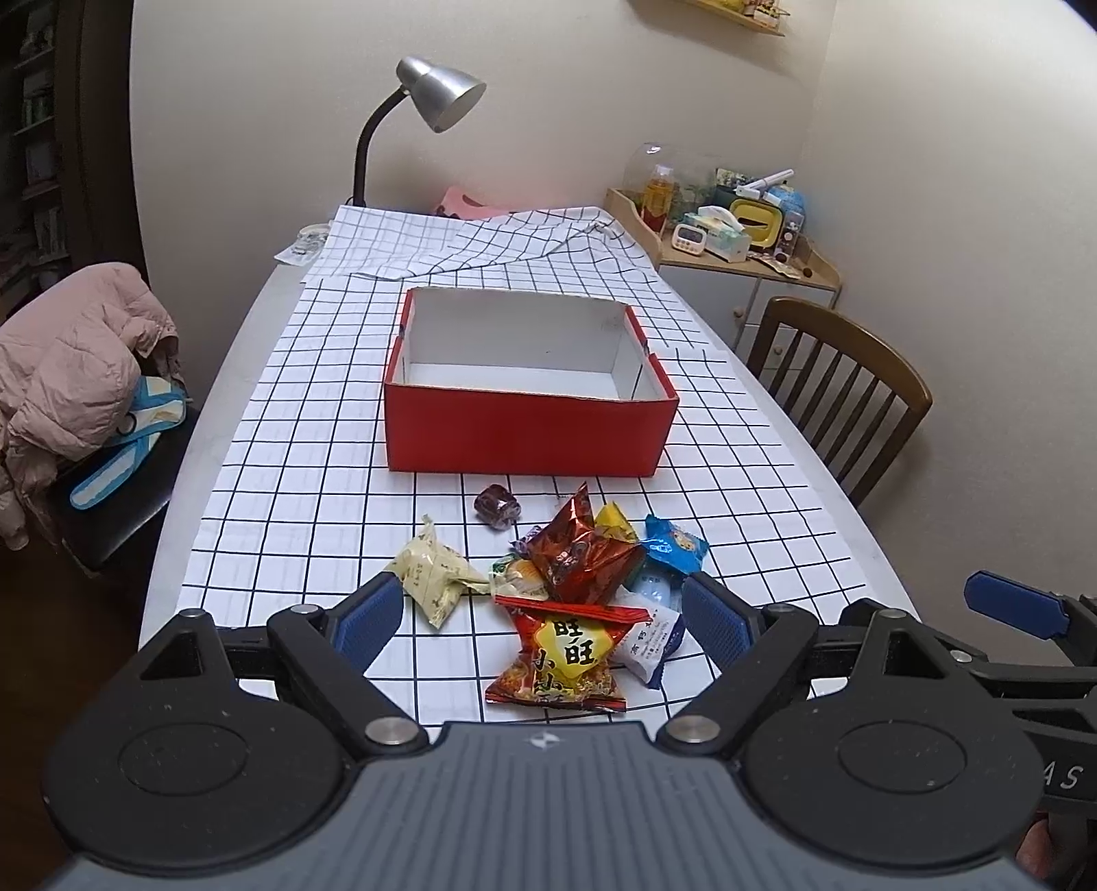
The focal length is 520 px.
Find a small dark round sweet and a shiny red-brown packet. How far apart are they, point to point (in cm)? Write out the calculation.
Small dark round sweet: pixel (498, 507), depth ≈ 46.4 cm
Shiny red-brown packet: pixel (583, 556), depth ≈ 37.5 cm
Gap across the image ≈ 7.6 cm
Depth gap = 46.4 - 37.5 = 8.9 cm
Total distance = √(gap across the image² + depth gap²) = √(7.6² + 8.9²) = 11.7 cm
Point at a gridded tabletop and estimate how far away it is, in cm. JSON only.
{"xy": [288, 438], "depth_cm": 52.0}
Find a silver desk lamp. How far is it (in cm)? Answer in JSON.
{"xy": [439, 93], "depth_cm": 76.1}
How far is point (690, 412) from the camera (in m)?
0.666
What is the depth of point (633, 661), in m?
0.372
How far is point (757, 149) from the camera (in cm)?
120.8
